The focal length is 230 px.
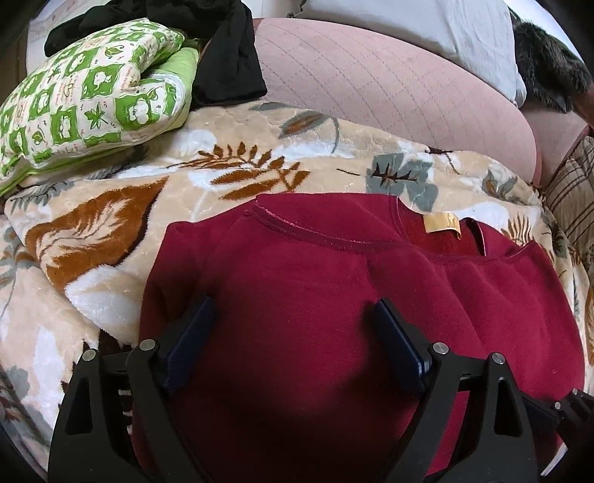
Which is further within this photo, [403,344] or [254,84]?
[254,84]

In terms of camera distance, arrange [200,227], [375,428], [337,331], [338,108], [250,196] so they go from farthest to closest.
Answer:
[338,108] → [250,196] → [200,227] → [337,331] → [375,428]

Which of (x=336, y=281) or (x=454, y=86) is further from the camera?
(x=454, y=86)

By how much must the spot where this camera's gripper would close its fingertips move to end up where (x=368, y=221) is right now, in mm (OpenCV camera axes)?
(52, -50, 22)

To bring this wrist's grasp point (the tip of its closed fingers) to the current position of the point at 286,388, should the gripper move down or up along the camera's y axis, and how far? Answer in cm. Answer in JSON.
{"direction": "down", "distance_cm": 2.6}

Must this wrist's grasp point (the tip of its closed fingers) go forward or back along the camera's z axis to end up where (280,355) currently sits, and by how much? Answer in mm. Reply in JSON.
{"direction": "back", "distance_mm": 40}

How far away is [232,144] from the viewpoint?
24.7 cm

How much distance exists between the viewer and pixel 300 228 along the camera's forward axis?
0.457ft

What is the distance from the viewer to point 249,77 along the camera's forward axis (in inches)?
8.84

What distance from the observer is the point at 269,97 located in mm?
246

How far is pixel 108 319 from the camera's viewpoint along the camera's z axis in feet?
0.310

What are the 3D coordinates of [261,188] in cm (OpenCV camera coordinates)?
(-2.5, -4.2, 17.1)

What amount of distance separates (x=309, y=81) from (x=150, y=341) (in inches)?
12.00

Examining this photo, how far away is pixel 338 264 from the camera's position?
12.8cm

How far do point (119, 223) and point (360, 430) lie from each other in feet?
0.665

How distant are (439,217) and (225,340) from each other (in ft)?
0.621

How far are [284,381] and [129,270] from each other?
4.61 inches

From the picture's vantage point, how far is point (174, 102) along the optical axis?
171 mm

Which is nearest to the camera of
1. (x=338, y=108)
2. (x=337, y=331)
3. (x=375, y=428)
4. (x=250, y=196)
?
(x=375, y=428)

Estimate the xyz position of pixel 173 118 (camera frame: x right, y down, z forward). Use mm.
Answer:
(-122, -127, 185)

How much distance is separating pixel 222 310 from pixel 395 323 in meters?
0.080

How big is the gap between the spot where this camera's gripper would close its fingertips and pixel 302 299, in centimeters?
2.4

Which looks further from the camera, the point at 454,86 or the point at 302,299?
the point at 454,86

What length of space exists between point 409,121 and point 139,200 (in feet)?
1.110

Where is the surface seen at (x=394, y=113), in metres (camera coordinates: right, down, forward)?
(0.138, -0.179, 0.257)

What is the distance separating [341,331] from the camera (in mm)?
100

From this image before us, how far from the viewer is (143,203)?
152 mm
